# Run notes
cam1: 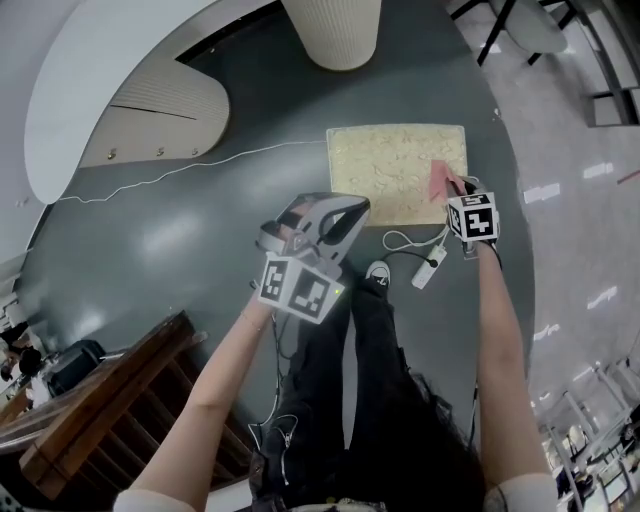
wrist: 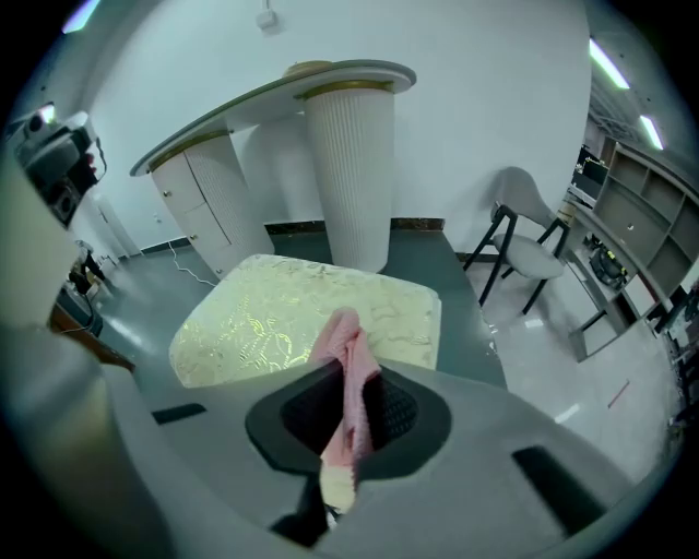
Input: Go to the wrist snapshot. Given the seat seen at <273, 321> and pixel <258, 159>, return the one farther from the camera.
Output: pixel <258, 159>
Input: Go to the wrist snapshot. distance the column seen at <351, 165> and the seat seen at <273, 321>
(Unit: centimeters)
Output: 47
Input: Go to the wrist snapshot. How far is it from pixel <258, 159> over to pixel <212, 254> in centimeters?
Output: 63
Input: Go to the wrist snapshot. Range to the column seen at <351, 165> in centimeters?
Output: 44
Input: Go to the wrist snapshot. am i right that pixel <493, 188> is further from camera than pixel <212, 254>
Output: Yep.
